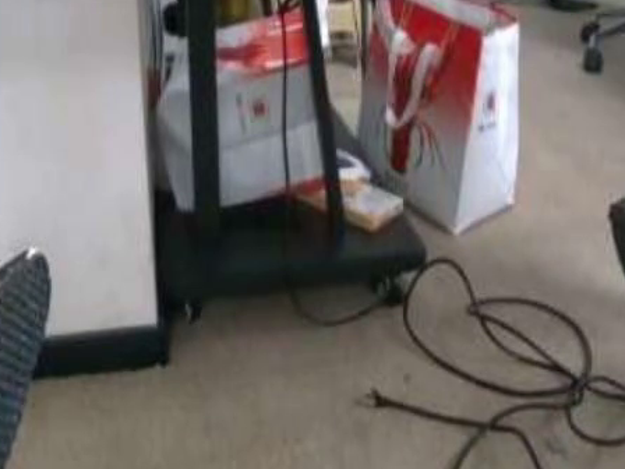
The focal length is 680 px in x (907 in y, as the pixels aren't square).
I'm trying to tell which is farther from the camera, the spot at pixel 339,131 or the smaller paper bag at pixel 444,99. The spot at pixel 339,131.
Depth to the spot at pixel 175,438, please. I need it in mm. 841 mm.
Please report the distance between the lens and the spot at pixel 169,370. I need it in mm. 940 mm.
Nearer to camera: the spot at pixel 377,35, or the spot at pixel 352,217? The spot at pixel 352,217.
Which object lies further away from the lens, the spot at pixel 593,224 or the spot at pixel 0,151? The spot at pixel 593,224.
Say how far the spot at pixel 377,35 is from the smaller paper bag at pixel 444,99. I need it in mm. 202 mm.
